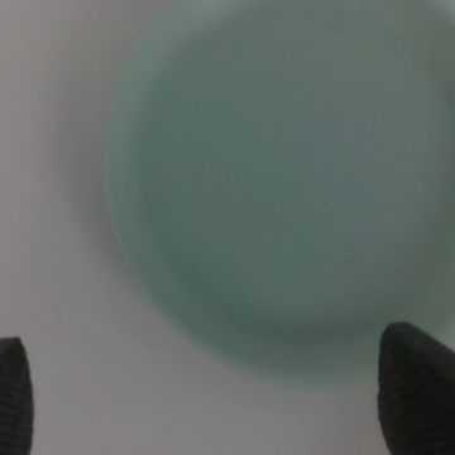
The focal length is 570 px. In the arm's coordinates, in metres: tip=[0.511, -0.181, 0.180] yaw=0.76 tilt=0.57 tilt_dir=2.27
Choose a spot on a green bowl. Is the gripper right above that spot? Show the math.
Green bowl: pixel (311, 163)
Where the gripper would land: (196, 350)
Offset right in the image ~ 0.060 m
Offset up in the image ~ 0.086 m
Image right, in the arm's axes = (cos(yaw), sin(yaw)) = (cos(0.76), sin(0.76)) = (0.725, 0.689)
Image up, in the arm's axes = (-sin(yaw), cos(yaw)) = (-0.689, 0.725)
Move = offset right * image right + offset up * image up = 0.060 * (0.725, 0.689) + 0.086 * (-0.689, 0.725) = (-0.016, 0.104) m
New position = tip + move = (0.511, -0.181) + (-0.016, 0.104) = (0.495, -0.077) m
Distance to move = sqrt((-0.016)**2 + 0.104**2) = 0.105 m
Lined up (within 0.02 m)? 0.105 >= 0.02, so no
